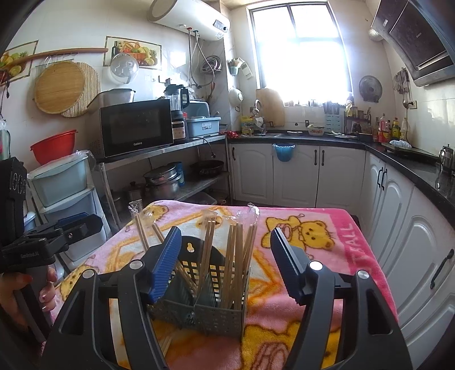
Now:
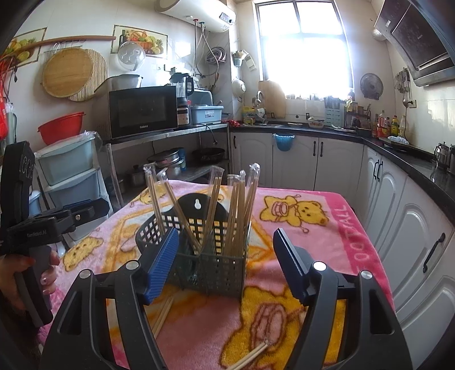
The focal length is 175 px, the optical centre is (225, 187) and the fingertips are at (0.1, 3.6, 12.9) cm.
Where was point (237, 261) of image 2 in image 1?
[236, 307]
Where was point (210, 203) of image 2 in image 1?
[204, 247]
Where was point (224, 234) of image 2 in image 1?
[221, 276]
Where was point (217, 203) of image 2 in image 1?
[212, 247]
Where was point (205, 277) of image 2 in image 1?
[202, 320]
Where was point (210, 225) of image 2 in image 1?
[206, 269]
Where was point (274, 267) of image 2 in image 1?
[277, 303]
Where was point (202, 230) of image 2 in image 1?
[197, 272]
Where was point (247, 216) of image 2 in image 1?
[246, 261]
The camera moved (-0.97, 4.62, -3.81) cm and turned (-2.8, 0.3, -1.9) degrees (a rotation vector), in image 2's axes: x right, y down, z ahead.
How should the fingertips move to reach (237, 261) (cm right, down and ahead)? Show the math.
Same point in image 1: (236, 307)
Lens distortion: too large to triangulate
Depth by eye ≈ 21.6 cm
Right of the camera ≈ 1.5 cm
Down from the camera ≈ 9.8 cm
Offset = (right, down, depth) − fingertips = (1.5, 9.8, 21.6) − (0.1, 3.6, 12.9) = (1.4, 6.2, 8.7) cm
Would the fingertips close on that exact spot? no
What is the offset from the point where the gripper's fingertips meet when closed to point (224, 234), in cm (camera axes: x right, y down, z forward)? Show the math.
Same point in image 1: (221, 276)
Lens distortion: too large to triangulate
Depth by eye ≈ 28.6 cm
Right of the camera = (x − centre x) × depth ÷ focal length = (224 − 225) × 28.6 ÷ 175 = -0.2 cm
Down from the camera = (y − centre y) × depth ÷ focal length = (234 − 187) × 28.6 ÷ 175 = 7.7 cm
Offset = (right, down, depth) − fingertips = (-0.2, 7.7, 28.6) − (0.1, 3.6, 12.9) = (-0.3, 4.1, 15.7) cm
Would the fingertips close on that exact spot? no
